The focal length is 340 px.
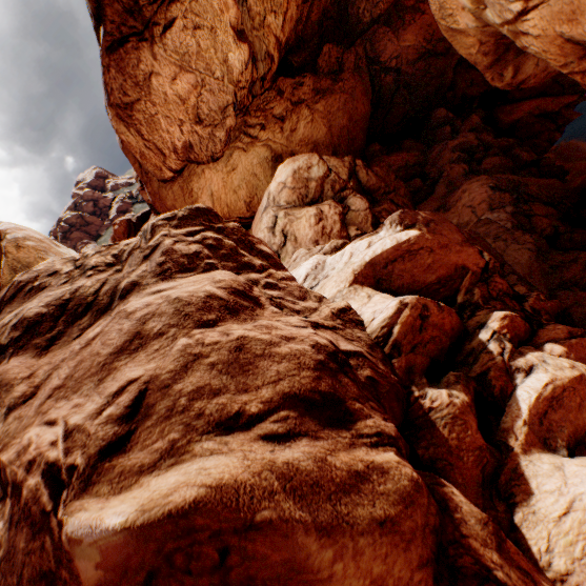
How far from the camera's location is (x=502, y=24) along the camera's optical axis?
12.6m

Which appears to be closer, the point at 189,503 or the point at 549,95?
the point at 189,503

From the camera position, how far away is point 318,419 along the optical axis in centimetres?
722

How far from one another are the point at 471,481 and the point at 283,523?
6.39 meters

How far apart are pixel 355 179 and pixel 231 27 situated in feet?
44.5

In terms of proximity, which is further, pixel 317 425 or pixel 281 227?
pixel 281 227

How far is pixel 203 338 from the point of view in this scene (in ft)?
27.9

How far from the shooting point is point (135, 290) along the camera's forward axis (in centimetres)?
1127

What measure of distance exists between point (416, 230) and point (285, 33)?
22.1m

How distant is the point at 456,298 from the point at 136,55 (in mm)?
26749

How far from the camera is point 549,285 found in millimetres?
18805

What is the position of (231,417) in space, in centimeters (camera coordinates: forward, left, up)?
(688, 128, -258)

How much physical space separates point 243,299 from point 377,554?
7140 mm

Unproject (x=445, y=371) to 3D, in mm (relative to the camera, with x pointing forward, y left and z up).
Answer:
(11878, -5295, -2765)

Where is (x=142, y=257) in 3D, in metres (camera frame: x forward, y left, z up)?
(12.64, 5.74, 1.35)

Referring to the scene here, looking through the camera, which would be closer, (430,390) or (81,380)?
(81,380)

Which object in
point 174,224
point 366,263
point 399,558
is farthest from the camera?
point 174,224

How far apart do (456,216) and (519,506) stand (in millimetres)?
23056

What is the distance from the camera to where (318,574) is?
17.7ft

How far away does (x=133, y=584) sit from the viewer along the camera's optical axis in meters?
5.38

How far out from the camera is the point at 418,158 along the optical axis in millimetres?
35968

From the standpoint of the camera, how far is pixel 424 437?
9.86 meters

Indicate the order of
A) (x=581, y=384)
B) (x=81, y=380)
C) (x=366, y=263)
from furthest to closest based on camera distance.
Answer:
(x=366, y=263) → (x=581, y=384) → (x=81, y=380)
